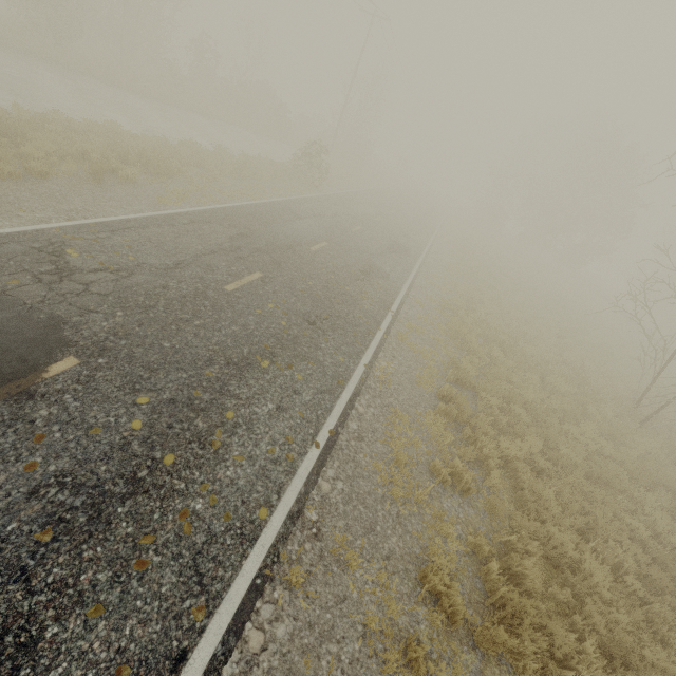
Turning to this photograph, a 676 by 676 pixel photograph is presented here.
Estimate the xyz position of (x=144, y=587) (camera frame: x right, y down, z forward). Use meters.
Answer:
(-1.90, 2.45, 3.31)

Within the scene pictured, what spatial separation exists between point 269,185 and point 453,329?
12.6 m

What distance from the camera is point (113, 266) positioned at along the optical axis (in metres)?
6.84

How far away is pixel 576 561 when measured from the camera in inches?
247

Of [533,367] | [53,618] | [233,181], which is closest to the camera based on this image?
[53,618]

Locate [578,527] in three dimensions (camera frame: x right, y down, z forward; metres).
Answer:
(4.89, 3.86, 6.88)

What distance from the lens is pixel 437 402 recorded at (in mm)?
8406

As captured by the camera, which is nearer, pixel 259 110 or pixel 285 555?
pixel 285 555

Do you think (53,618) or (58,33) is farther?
(58,33)

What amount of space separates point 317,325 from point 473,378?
15.7ft

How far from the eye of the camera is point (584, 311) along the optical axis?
26688mm

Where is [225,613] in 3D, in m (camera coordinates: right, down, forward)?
(-1.15, 2.82, 3.46)

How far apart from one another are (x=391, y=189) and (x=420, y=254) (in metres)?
21.1

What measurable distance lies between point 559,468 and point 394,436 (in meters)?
4.06

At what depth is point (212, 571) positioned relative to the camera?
3.67 metres

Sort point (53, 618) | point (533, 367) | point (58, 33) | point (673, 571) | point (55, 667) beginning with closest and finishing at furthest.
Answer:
point (55, 667)
point (53, 618)
point (673, 571)
point (533, 367)
point (58, 33)

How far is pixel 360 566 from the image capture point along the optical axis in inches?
177

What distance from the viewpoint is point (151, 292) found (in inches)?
264

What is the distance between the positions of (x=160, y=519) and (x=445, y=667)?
138 inches

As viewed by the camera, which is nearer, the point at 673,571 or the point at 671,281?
the point at 673,571

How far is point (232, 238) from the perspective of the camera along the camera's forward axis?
10.3 m

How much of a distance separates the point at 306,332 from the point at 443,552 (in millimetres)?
5016

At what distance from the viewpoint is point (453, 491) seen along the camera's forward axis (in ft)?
20.7
